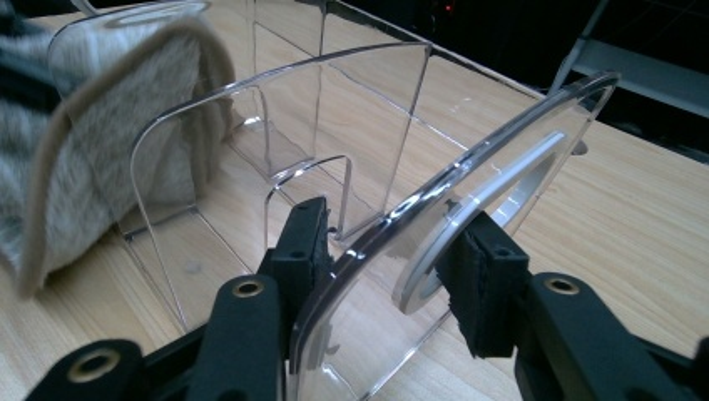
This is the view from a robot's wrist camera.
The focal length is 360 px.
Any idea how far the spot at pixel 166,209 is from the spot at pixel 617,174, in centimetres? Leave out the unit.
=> 39.5
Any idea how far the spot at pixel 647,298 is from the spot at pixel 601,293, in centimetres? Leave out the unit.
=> 3.4
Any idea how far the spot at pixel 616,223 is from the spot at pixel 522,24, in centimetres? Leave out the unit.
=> 157.5
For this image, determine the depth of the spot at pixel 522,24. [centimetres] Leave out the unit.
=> 156.0
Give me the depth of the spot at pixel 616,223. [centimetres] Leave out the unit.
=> 29.3
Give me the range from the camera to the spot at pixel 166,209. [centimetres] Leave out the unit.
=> 23.9
